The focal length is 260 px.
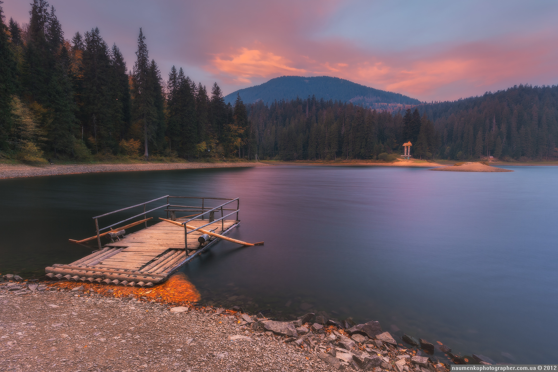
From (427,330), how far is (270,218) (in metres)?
12.1

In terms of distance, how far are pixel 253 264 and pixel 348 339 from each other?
4.88m

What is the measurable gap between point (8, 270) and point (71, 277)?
106 inches

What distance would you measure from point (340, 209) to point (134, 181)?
29.8 metres

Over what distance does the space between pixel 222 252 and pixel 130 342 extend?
597cm

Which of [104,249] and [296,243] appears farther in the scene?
[296,243]

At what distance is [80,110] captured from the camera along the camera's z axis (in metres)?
53.4

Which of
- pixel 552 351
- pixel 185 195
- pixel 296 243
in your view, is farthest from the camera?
pixel 185 195

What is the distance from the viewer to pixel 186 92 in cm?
7012

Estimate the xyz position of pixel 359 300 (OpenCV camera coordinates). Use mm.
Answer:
(2219, 3150, 7039)

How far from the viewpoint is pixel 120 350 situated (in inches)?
172

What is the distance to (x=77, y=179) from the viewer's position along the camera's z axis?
1428 inches

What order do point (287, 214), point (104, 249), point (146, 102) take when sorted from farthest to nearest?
point (146, 102) > point (287, 214) > point (104, 249)

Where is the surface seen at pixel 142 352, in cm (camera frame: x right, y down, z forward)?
(-231, 282, 434)

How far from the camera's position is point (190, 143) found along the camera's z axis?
70.4 m

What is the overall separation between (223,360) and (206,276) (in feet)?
13.8

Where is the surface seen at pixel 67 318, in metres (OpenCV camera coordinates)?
(-4.41, 2.75, 5.34)

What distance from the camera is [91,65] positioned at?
54844 mm

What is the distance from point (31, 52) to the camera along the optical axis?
150 feet

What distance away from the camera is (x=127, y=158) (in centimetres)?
5572

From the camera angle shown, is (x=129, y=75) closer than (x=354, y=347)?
No

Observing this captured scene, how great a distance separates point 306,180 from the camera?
46.1 m

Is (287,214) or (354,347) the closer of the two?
(354,347)
